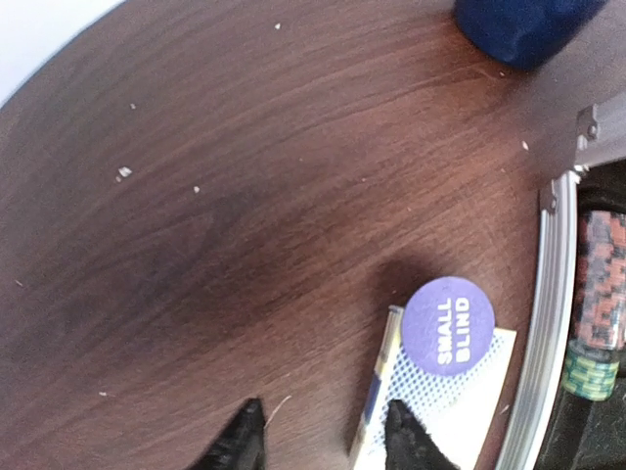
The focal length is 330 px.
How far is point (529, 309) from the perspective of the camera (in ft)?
0.531

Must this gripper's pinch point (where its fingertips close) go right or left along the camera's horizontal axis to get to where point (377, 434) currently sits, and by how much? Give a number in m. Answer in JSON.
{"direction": "right", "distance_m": 0.025}

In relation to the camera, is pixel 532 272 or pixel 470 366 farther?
pixel 532 272

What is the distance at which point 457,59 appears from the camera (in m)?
0.181

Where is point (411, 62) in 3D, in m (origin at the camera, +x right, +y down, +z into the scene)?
(0.057, -0.115, 0.181)

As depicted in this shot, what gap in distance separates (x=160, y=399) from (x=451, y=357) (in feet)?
0.525

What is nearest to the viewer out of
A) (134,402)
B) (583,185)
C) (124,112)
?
(583,185)

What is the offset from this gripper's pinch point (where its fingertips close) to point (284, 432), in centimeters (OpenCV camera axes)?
(-2.1, 4.8, 6.6)

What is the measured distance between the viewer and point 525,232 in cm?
16.7

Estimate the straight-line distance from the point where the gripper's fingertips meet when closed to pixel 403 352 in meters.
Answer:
0.061

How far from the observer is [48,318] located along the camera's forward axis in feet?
0.556

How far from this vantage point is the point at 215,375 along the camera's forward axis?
0.163 meters

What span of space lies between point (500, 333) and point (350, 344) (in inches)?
3.02

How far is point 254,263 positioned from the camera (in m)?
0.169

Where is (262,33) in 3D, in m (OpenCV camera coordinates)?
(-0.039, -0.141, 0.187)

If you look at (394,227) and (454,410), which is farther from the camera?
(394,227)

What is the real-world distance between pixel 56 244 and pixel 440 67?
281 mm

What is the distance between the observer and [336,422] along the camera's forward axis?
15.9 cm

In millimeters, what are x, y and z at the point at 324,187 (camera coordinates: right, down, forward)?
(1, -31, 173)

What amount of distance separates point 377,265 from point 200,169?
112 mm

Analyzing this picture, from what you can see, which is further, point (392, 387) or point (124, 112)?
point (124, 112)

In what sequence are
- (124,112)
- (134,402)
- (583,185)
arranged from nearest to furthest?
1. (583,185)
2. (134,402)
3. (124,112)

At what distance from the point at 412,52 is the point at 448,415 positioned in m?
0.211

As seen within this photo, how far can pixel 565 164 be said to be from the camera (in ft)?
0.560

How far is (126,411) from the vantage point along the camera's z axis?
0.162 meters

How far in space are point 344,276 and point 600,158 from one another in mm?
144

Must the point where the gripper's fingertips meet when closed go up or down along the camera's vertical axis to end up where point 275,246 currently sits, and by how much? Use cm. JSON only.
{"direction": "up", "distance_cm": 5.2}
